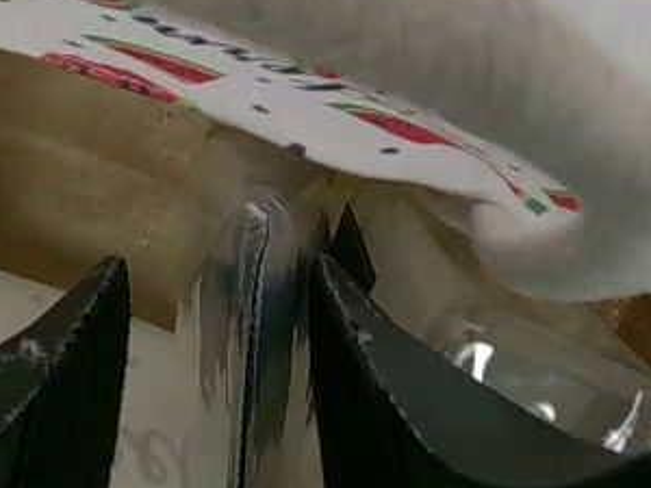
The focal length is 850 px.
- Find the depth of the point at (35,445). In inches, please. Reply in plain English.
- The distance from the camera to the point at (35,445) is 3.0 inches.
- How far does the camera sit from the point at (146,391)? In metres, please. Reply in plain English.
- Relative to the camera, the point at (146,391) sits at a depth of 0.253 metres.
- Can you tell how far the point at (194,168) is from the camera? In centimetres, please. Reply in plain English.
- In camera coordinates, the point at (194,168) has a depth of 28.4 centimetres.
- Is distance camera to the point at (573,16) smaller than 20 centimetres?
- No.
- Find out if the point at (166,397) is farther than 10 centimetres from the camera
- Yes.
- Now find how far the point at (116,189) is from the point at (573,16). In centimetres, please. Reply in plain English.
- As the crow flies, the point at (573,16) to the point at (116,189) is 16.5 centimetres.
